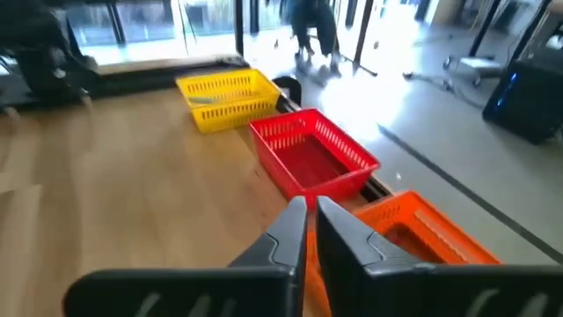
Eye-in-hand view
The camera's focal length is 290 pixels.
<question>distance from camera to point x=478, y=204? Answer in meters. Round it. Leave out the unit.</question>
<answer>1.6</answer>
<question>Which has more distance from the camera: point x=358, y=115 or point x=147, y=13?</question>
<answer>point x=147, y=13</answer>
<question>Depth to point x=413, y=85, please. Answer in meters. Round it. Leave out the unit.</question>
<answer>2.8</answer>
<question>Of point x=153, y=37 and point x=49, y=132, which one is farther from the camera?</question>
<answer>point x=153, y=37</answer>
